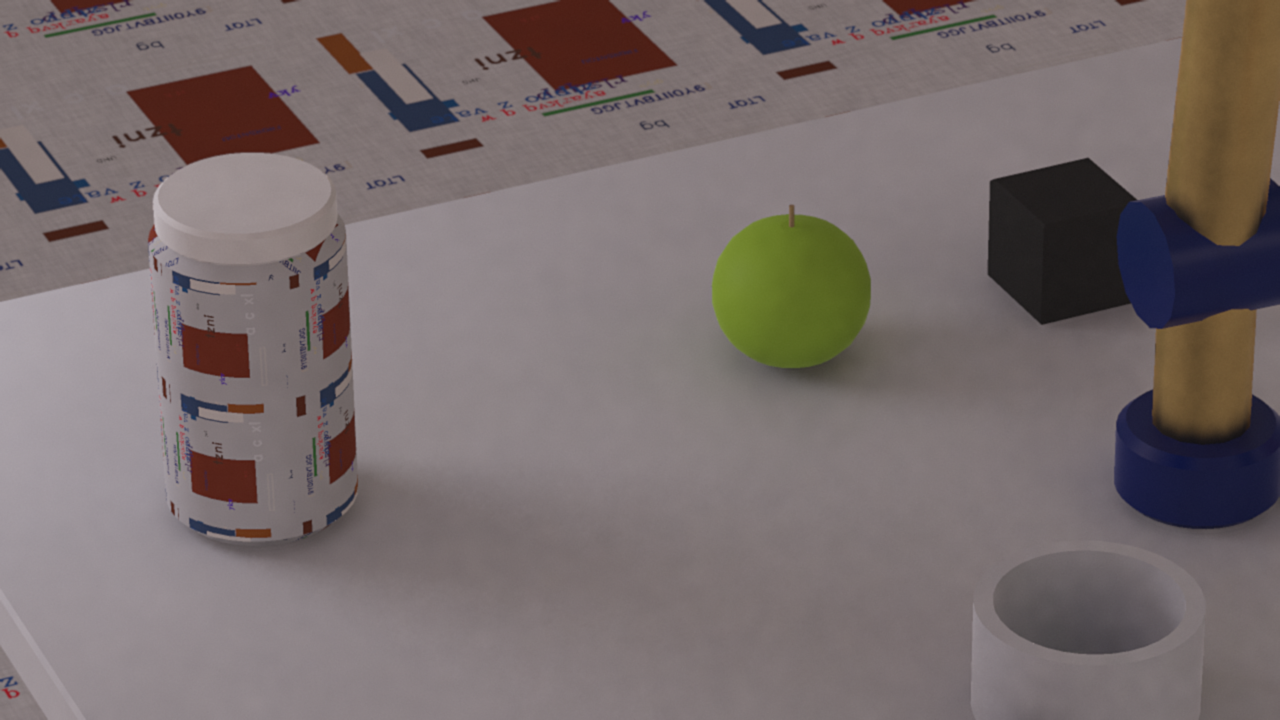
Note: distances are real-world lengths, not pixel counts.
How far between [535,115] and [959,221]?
1486 millimetres

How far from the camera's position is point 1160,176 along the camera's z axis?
2.35m

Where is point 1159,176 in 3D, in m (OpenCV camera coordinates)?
(0.248, -0.088, 2.350)

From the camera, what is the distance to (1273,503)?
2.08 metres

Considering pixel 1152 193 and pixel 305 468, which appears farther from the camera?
pixel 1152 193

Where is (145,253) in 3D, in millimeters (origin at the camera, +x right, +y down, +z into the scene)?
(-361, -78, 3592)

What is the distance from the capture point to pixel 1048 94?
2427mm

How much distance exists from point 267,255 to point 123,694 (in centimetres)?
18.7

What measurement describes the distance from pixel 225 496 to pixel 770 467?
23.9 centimetres

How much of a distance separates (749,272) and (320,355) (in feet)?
0.73

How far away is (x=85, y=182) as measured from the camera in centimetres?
369.0

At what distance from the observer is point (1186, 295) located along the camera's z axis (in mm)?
2015

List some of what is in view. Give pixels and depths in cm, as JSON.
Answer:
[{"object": "cube", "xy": [1057, 239], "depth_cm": 220.6}]

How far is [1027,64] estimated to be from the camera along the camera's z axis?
384.2 centimetres

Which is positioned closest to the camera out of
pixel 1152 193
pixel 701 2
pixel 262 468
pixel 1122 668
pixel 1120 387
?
pixel 1122 668

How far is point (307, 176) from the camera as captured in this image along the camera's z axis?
6.687 feet

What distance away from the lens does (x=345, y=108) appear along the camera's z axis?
379.1 cm

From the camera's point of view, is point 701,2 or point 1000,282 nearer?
point 1000,282
